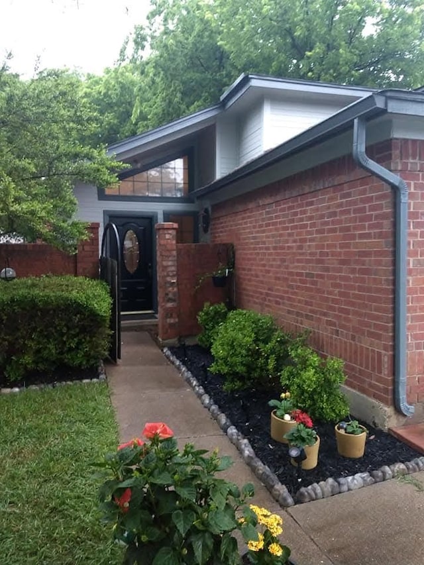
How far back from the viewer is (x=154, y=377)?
586 centimetres

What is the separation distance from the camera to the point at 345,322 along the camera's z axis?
4.39 metres

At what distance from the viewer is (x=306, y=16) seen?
13578mm

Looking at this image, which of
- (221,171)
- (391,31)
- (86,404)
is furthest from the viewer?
(391,31)

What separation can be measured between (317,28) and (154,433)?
48.8 feet

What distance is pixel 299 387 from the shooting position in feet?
12.9

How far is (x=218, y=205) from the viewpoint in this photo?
8656 millimetres

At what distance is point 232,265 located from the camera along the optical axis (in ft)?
25.6

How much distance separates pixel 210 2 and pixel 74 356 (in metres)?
15.0

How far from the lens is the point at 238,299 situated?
768cm

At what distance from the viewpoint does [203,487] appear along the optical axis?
6.14ft

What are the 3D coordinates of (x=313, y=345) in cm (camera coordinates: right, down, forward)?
(116, 72, 501)

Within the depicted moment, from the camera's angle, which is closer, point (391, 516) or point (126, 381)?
point (391, 516)

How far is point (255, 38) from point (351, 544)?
570 inches

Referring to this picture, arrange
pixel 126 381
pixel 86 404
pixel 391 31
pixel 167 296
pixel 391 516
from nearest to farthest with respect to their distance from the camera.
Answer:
pixel 391 516 < pixel 86 404 < pixel 126 381 < pixel 167 296 < pixel 391 31

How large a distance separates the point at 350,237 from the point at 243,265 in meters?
3.22

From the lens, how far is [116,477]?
1868 millimetres

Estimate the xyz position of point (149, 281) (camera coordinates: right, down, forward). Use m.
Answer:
(-1.41, -0.03, 9.78)

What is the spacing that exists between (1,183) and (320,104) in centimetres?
614

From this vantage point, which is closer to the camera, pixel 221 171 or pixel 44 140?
pixel 44 140

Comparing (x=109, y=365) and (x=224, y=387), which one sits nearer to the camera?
(x=224, y=387)

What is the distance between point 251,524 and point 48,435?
2665mm

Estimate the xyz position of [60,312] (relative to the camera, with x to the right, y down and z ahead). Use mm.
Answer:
(-1945, 383, 5598)
